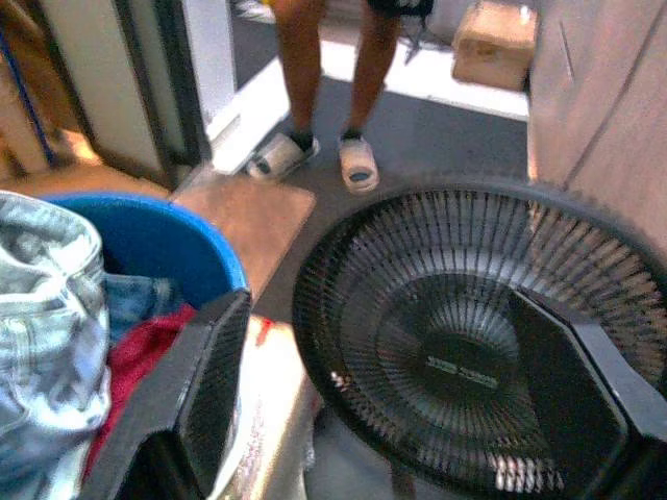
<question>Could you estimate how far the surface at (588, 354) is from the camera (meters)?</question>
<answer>0.079 m</answer>
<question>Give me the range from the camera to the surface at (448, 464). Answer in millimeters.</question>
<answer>432 mm</answer>
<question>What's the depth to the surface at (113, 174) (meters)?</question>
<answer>1.140 m</answer>
